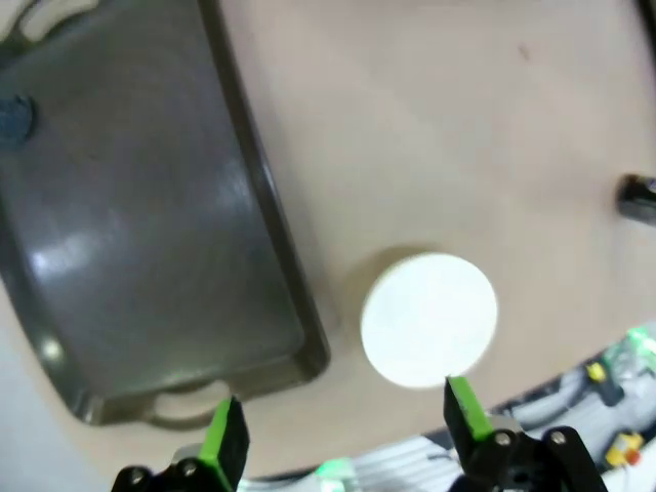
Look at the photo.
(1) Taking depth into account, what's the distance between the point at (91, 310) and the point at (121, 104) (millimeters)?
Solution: 185
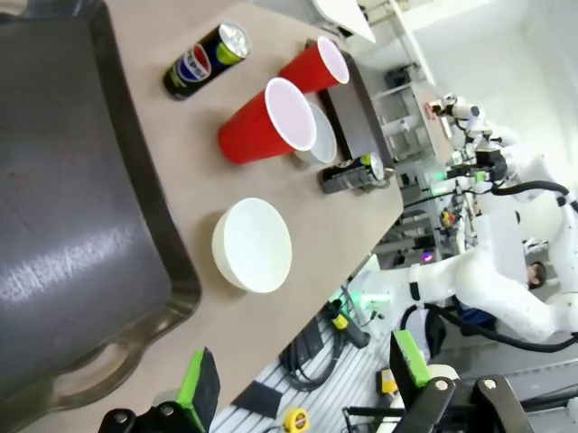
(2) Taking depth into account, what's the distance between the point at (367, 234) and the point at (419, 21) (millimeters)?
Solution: 3647
